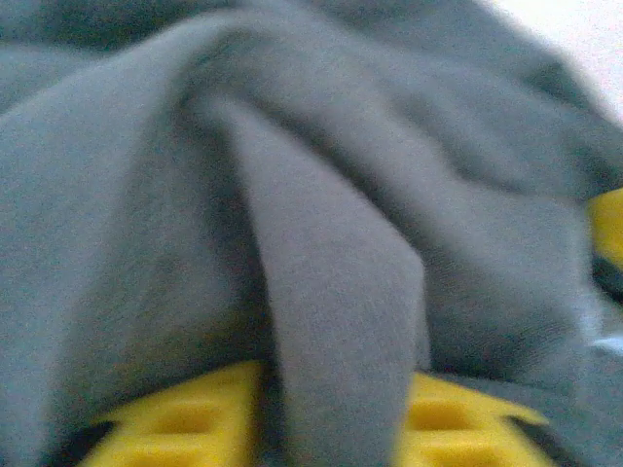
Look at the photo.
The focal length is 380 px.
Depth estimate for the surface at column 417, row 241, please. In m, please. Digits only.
0.089
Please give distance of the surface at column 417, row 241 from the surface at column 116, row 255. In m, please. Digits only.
0.063
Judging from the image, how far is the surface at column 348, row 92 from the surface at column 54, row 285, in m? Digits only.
0.071
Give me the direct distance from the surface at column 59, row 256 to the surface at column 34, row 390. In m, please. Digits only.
0.021
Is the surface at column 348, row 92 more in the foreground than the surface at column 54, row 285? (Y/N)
N
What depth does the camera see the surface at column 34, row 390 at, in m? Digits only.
0.059
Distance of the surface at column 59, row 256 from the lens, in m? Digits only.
0.062
